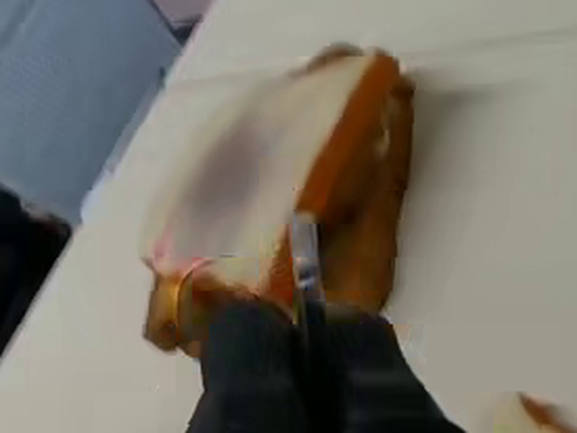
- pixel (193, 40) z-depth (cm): 71.8
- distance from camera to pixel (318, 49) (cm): 49.4
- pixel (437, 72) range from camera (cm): 37.5
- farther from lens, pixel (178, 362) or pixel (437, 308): pixel (178, 362)
